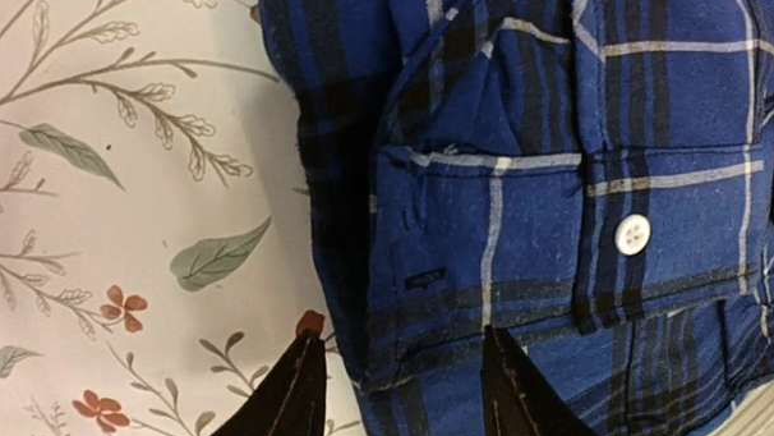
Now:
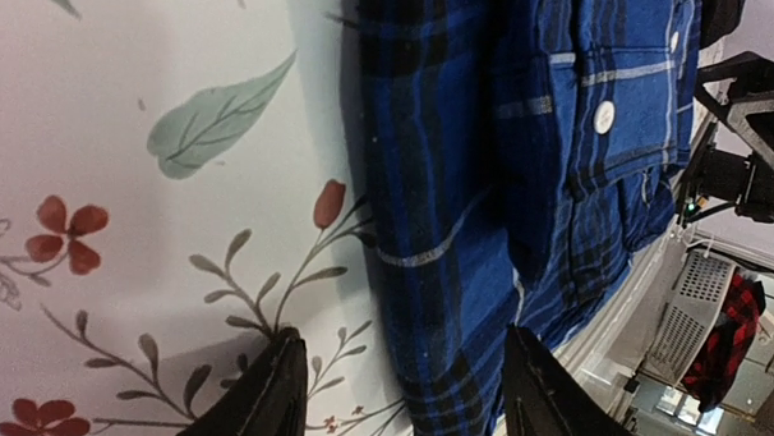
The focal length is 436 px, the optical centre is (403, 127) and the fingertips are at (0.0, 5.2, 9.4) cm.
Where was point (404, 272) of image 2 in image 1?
[358, 392]
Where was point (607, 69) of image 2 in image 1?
[632, 176]
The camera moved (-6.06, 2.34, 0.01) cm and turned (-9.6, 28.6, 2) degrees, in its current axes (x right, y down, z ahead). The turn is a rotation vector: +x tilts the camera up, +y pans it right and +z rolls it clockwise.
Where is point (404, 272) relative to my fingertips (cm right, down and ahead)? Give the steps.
In image 1: (358, 392)
Lens distortion: large, but it has little effect on this depth
Without the rotation = (358, 392) rotated by (9.6, -28.6, -2) degrees = (130, 343)
Shift in x = 130 − 404 = -274 px
Pixels from centre = 130 − 403 = -273 px
Depth = (focal length × move right − pixels from centre × move ahead) / shift = (436 × (-6.06) − (-273) × 0.01) / (-274) = (-2642.16 − (-2.73)) / (-274) = -2639.43 / (-274) = 9.6 cm
Right of the camera = (x − centre x) × depth / focal length = (404 − 403) × 9.6 / 436 = 0.0 cm
Down from the camera = (y − centre y) × depth / focal length = (272 − 127) × 9.6 / 436 = 3.2 cm
Offset = (right, down, depth) − fingertips = (0.0, 3.2, 9.6) − (0.0, 5.2, 9.4) = (0.0, -2.0, 0.2) cm
Would closing now pinch that exact spot? maybe
